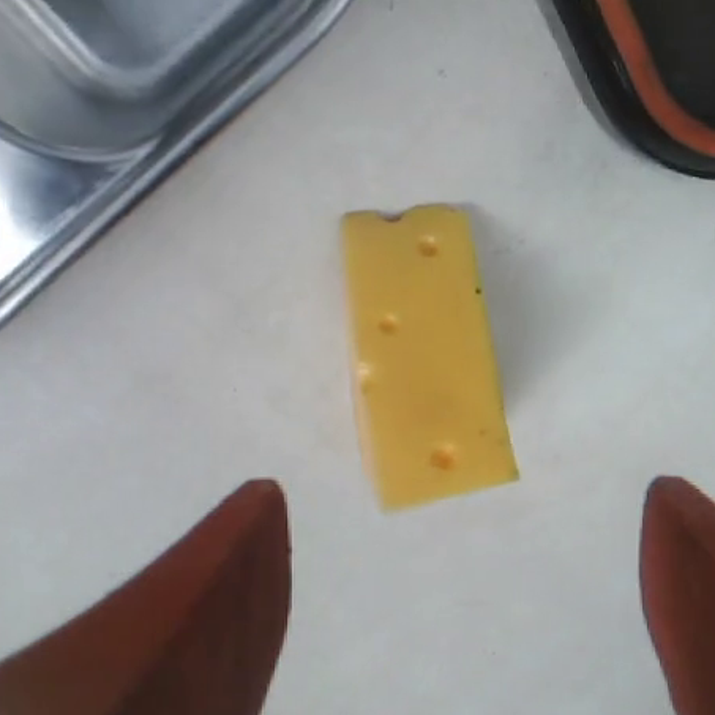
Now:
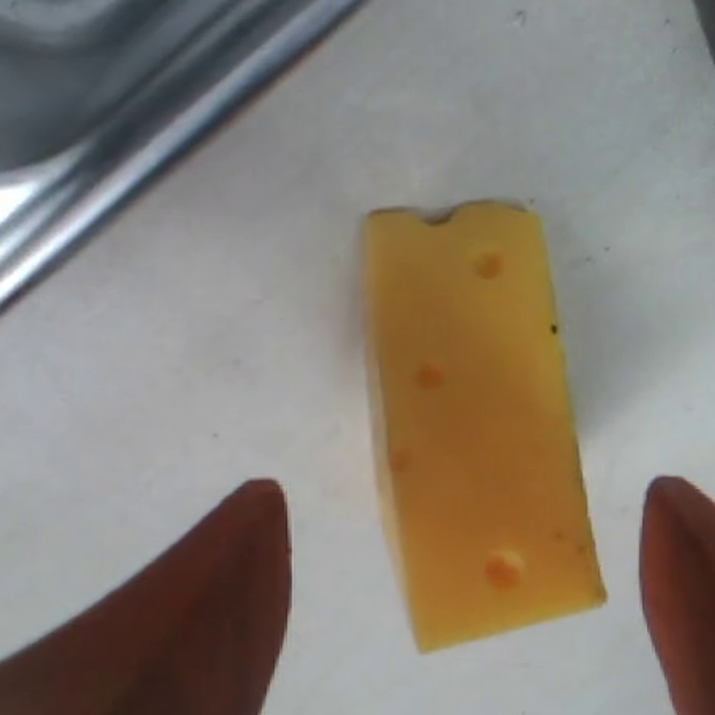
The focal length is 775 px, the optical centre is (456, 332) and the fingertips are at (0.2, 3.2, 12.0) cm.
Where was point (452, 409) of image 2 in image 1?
[404, 346]
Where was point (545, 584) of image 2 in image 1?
[473, 466]
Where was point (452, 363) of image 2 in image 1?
[404, 317]
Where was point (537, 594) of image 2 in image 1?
[467, 473]
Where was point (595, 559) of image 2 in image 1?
[511, 449]
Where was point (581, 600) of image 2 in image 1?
[501, 477]
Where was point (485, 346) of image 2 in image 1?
[428, 303]
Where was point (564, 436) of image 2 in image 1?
[487, 365]
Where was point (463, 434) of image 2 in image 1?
[412, 364]
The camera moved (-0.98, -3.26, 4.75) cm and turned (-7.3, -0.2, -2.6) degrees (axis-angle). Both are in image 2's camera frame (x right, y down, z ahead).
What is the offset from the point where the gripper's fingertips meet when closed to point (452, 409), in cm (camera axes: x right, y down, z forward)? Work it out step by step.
In image 1: (404, 346)
Lens distortion: small
With the camera's turn undone = (404, 346) rotated by (7.3, 0.2, 2.6) degrees = (408, 245)
Parallax in y = 245 − 409 = -164 px
Pixels from centre = 245 − 332 = -87 px
Depth = (focal length × move down − pixels from centre × move ahead) ÷ parallax = (775 × (-3.26) − (-87) × 4.75) ÷ (-164) = (-2526.5 − (-413.25)) ÷ (-164) = -2113.25 ÷ (-164) = 12.9 cm
Right of the camera = (x − centre x) × depth ÷ focal length = (452 − 456) × 12.9 ÷ 775 = -0.1 cm
Down from the camera = (y − centre y) × depth ÷ focal length = (409 − 332) × 12.9 ÷ 775 = 1.3 cm
Offset = (right, down, depth) − fingertips = (-0.1, 1.3, 12.9) − (0.2, 3.2, 12.0) = (-0.3, -1.9, 0.9) cm
Between the fingers? no
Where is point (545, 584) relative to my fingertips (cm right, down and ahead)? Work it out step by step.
In image 1: (473, 466)
Lens distortion: small
With the camera's turn undone = (473, 466) rotated by (7.3, 0.2, 2.6) degrees = (472, 367)
Parallax in y = 367 − 584 = -217 px
Pixels from centre = 367 − 332 = 35 px
Depth = (focal length × move down − pixels from centre × move ahead) ÷ parallax = (775 × (-3.26) − 35 × 4.75) ÷ (-217) = (-2526.5 − 166.25) ÷ (-217) = -2692.75 ÷ (-217) = 12.4 cm
Right of the camera = (x − centre x) × depth ÷ focal length = (545 − 456) × 12.4 ÷ 775 = 1.4 cm
Down from the camera = (y − centre y) × depth ÷ focal length = (584 − 332) × 12.4 ÷ 775 = 4.0 cm
Offset = (right, down, depth) − fingertips = (1.4, 4.0, 12.4) − (0.2, 3.2, 12.0) = (1.2, 0.8, 0.4) cm
Between the fingers? yes
